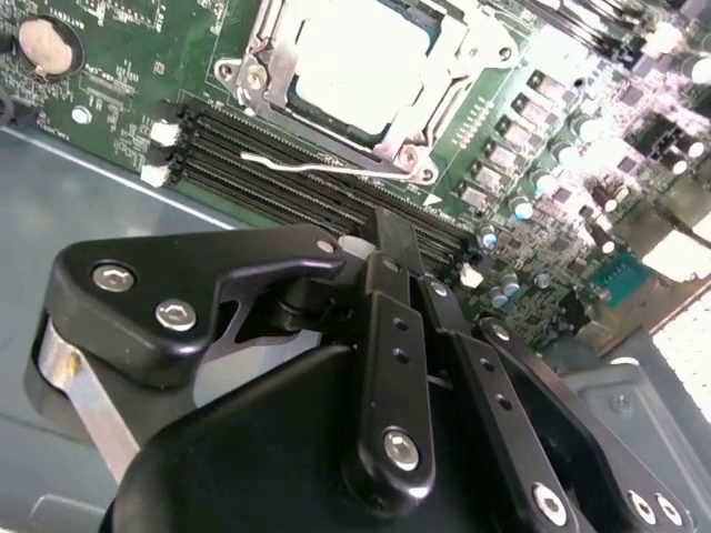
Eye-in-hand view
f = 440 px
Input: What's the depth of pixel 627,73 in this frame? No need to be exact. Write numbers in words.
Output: seventeen centimetres
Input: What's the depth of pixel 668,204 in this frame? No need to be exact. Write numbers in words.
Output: nineteen centimetres
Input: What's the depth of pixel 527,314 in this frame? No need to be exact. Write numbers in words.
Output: twenty-four centimetres
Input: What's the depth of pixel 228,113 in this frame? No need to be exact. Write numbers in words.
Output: nineteen centimetres
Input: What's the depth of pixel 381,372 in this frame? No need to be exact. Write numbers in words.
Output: eight centimetres
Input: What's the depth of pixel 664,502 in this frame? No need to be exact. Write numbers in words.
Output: eight centimetres
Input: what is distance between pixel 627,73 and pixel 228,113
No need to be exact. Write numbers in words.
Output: sixteen centimetres
